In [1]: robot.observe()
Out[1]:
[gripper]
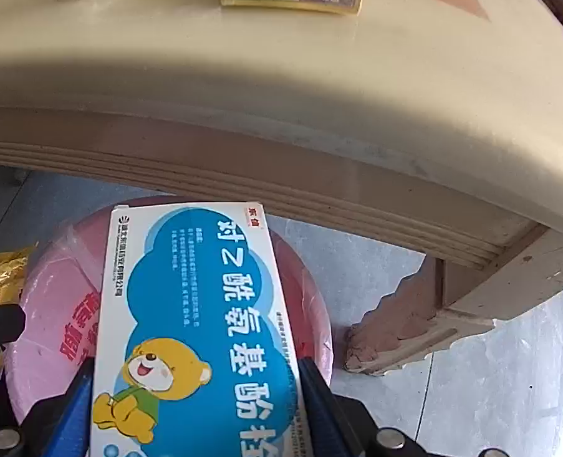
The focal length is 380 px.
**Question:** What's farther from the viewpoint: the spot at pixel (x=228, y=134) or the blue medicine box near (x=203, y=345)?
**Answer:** spot at pixel (x=228, y=134)

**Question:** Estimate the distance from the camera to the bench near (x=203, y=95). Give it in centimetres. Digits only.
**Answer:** 13.5

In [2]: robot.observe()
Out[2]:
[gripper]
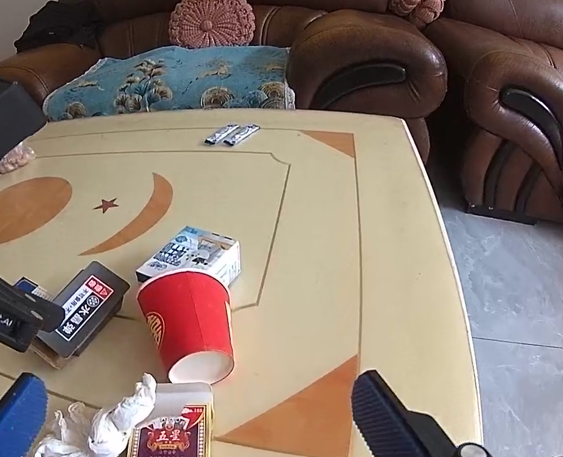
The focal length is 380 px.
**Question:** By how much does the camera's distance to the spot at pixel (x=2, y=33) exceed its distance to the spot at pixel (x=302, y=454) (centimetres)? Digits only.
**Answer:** 167.2

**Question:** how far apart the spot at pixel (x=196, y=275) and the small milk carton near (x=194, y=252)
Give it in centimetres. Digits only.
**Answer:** 4.5

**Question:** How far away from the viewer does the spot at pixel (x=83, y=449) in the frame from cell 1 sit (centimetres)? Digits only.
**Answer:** 7.6

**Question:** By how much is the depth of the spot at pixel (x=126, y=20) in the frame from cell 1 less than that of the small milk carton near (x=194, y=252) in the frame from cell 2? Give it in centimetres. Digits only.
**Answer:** 21.9

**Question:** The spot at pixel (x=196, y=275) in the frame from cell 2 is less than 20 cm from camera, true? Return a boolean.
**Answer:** False

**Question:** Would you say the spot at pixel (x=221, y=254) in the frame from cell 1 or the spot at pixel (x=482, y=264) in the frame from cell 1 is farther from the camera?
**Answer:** spot at pixel (x=482, y=264) in the frame from cell 1

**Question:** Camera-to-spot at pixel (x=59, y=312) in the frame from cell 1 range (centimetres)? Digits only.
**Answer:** 30.4

